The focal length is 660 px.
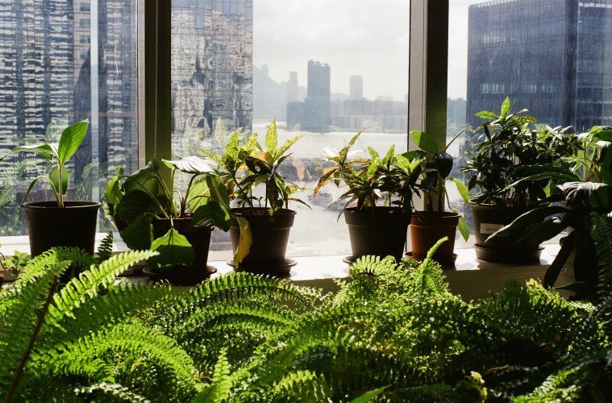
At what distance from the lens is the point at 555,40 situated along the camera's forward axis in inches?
149

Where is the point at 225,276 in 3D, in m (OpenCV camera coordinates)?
(-0.07, 0.07, 0.58)

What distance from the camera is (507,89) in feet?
12.3

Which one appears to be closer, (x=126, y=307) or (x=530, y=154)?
(x=126, y=307)

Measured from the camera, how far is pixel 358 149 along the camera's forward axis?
3.35m

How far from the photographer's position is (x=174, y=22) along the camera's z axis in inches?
123

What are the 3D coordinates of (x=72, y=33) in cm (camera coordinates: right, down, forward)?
(-105, -76, 296)

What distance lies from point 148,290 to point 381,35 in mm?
3162

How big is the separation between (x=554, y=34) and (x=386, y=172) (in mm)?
1566

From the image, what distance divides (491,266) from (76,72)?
2.10 m

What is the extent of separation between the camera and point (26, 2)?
288cm

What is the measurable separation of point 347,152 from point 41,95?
1.40 metres

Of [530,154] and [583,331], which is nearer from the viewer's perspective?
[583,331]

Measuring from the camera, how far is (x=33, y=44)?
9.55ft

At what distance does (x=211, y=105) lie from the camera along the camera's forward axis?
3.22 metres

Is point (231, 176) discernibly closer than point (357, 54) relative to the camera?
Yes

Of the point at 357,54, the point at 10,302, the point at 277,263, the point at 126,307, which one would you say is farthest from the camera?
the point at 357,54

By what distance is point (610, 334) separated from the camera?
497mm

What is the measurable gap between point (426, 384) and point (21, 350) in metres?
0.26

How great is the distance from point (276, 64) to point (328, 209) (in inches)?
30.3

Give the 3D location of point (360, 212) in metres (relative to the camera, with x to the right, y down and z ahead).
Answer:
(0.24, 0.05, 2.91)

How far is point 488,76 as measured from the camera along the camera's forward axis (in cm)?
367

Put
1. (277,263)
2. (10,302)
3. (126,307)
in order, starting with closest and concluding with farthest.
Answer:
(126,307) → (10,302) → (277,263)
